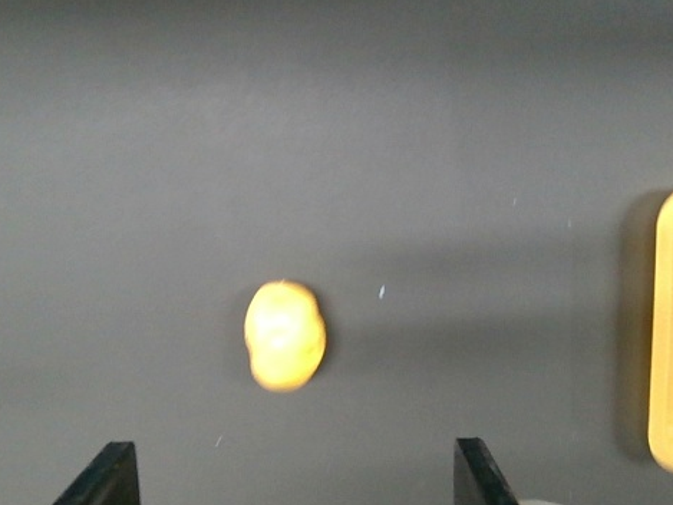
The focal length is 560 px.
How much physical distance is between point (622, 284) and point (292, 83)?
34.8 cm

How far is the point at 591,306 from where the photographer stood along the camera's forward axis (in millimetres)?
511

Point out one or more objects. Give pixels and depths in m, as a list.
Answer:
- potato (284, 334): 0.474 m

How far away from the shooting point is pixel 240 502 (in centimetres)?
55.3

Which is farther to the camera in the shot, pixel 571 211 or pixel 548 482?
pixel 548 482

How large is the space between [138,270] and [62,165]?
11.6 centimetres

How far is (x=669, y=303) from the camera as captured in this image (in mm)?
482

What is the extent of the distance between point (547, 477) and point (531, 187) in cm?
28.4

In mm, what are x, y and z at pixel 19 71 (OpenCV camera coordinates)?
(-281, -161, 491)

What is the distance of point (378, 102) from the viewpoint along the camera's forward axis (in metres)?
0.488

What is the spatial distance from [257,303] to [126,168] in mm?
171

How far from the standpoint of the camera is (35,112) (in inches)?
19.55

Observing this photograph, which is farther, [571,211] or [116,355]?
[116,355]

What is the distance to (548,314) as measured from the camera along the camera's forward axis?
51.3cm

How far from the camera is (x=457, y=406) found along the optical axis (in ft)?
1.741

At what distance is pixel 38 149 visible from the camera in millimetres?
502

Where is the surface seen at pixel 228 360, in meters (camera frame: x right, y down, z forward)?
(-0.103, 0.104, 0.531)
